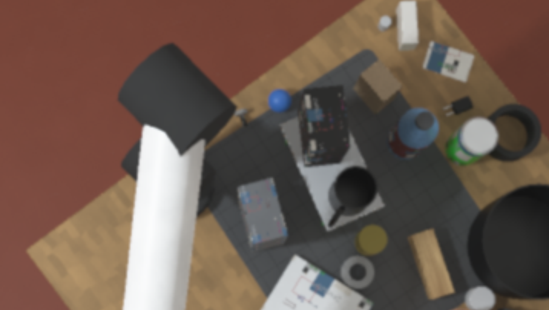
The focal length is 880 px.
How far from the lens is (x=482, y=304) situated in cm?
156.3

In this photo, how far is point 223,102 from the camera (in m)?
1.120

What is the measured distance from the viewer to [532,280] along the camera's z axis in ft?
5.264

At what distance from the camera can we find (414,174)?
1637 millimetres

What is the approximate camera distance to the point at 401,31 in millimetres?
1654

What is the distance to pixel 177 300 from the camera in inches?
44.72

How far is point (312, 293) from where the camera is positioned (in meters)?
1.573

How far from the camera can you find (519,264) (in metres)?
1.609
